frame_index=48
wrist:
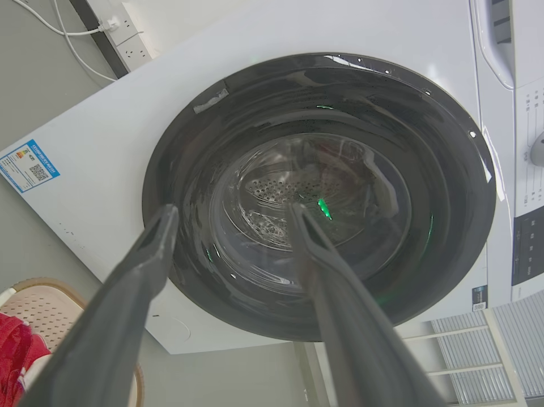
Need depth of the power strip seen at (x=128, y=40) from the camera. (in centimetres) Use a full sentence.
The photo places the power strip seen at (x=128, y=40) at a depth of 83.6 centimeters.

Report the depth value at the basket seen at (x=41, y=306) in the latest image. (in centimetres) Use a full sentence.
Looking through the camera, the basket seen at (x=41, y=306) in the latest image is about 38.9 centimeters away.

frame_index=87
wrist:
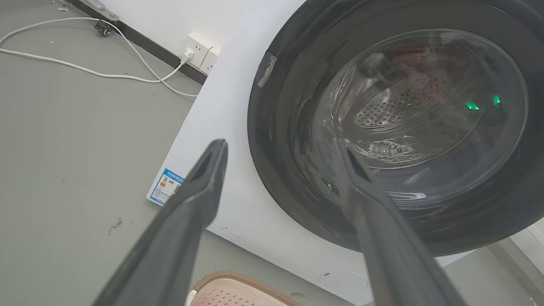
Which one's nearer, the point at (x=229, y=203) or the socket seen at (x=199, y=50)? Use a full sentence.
Comparing how far the point at (x=229, y=203) and the socket seen at (x=199, y=50) are from the camera, the nearer is the point at (x=229, y=203).

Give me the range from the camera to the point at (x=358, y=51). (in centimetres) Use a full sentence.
The camera sees the point at (x=358, y=51) at a depth of 33.6 centimeters.

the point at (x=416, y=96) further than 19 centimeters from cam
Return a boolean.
true

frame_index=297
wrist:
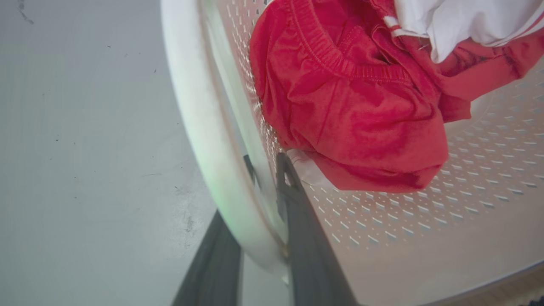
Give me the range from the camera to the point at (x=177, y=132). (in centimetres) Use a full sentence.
The range from the camera to the point at (x=177, y=132) is 22.6 centimeters.

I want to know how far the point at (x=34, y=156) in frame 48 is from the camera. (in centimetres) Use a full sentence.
From where the picture was taken, the point at (x=34, y=156) in frame 48 is about 40.8 centimeters away.

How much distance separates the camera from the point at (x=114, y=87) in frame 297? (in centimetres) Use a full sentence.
The distance between the camera and the point at (x=114, y=87) in frame 297 comes out to 23.3 centimeters.

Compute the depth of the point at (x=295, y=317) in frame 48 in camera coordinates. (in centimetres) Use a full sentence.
In camera coordinates, the point at (x=295, y=317) in frame 48 has a depth of 53.4 centimeters.

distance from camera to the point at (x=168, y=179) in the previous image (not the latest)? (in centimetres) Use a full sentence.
The distance from the camera to the point at (x=168, y=179) in the previous image (not the latest) is 55.7 centimeters.

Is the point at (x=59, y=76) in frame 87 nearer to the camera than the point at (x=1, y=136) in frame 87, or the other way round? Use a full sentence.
For the point at (x=1, y=136) in frame 87 versus the point at (x=59, y=76) in frame 87, closer to the camera is the point at (x=1, y=136) in frame 87.

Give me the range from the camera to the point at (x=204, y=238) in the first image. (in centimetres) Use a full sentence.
The point at (x=204, y=238) in the first image is at a depth of 45.8 centimeters.

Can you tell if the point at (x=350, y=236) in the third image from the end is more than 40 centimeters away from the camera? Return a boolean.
true

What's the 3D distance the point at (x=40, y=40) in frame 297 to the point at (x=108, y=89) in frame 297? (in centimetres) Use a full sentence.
From the point at (x=40, y=40) in frame 297 to the point at (x=108, y=89) in frame 297 it is 9.6 centimeters.

